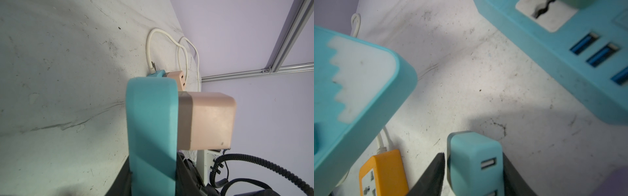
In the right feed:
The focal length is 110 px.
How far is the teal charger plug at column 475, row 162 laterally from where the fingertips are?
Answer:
0.5 centimeters right.
